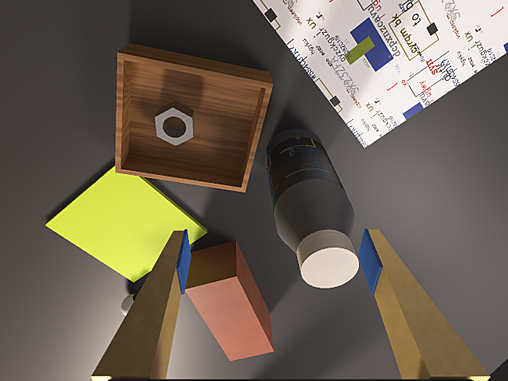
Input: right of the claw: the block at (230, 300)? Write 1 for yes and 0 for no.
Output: 0
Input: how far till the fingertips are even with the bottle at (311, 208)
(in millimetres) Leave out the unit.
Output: 43
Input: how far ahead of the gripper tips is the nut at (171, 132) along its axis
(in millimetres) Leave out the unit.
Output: 120
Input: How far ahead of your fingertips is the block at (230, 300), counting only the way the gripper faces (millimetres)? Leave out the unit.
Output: 85
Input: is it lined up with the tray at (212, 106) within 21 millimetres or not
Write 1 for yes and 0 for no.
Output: 0
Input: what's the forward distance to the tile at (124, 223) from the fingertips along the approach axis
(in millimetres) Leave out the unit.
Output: 121
